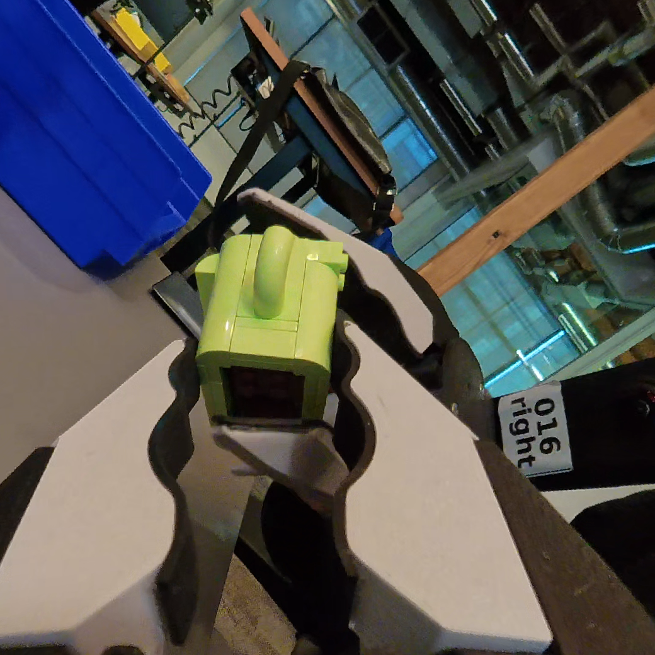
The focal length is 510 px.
- Find which of the spot at (432, 608) and the spot at (169, 402) lies farther from the camera. Return JSON.
- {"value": "spot at (169, 402)"}
- The spot at (60, 276) — depth (centimetres)? Return JSON.
- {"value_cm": 32}
- How far into the scene is the spot at (598, 117), counting from the camera (centimetres)? Return JSON.
- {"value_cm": 397}
- Can you tell how far the spot at (650, 26) is from the camera (centimetres)? Return JSON.
- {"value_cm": 274}
- How far back from the lens is the spot at (630, 259) (centimetres)? Return JSON.
- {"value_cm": 426}
- Tell me how far it is between the spot at (598, 117) and the spot at (558, 152). (Unit: centimetres) Return JSON.
- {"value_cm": 30}
